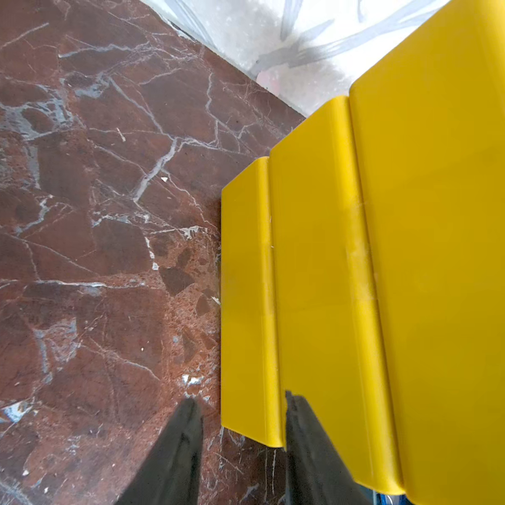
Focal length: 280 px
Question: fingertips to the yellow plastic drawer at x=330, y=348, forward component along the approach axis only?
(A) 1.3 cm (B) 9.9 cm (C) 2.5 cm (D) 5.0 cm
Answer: D

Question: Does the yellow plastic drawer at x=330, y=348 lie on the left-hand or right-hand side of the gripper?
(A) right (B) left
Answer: A

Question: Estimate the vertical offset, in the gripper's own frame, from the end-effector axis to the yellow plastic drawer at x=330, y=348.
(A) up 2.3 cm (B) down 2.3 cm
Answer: B

